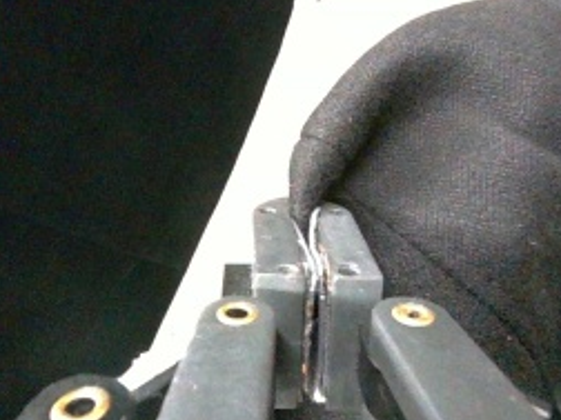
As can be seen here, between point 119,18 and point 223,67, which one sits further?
point 223,67

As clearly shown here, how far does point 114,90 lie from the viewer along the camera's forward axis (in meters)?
1.134

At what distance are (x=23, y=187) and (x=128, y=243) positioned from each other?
29.8cm

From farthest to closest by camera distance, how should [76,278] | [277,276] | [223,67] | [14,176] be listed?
[223,67] → [76,278] → [14,176] → [277,276]

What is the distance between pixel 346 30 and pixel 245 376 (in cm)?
63.4

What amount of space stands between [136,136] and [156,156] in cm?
7.6

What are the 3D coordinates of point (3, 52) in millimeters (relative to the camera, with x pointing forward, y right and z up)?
(962, -574, 327)

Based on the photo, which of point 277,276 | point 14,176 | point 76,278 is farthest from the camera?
point 76,278

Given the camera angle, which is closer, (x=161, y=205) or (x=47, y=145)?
(x=47, y=145)

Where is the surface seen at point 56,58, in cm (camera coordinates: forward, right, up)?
(103.4, -49.4, 33.4)

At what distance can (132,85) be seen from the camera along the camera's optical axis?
3.812 ft

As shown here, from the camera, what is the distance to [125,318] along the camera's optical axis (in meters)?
1.298

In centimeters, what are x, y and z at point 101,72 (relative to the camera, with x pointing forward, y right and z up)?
(110.4, -42.0, 32.3)

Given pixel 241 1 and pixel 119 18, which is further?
pixel 241 1

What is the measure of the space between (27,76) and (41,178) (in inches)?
8.87

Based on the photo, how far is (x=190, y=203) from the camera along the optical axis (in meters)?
1.345

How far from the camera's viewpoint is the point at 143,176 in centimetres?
123.4

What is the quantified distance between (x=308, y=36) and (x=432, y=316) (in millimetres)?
659

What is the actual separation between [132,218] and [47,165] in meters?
0.255

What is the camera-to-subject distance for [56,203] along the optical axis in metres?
1.102

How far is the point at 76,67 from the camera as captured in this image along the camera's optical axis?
1.066 meters

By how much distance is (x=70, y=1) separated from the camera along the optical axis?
3.378ft

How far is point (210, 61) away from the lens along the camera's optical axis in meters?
1.303
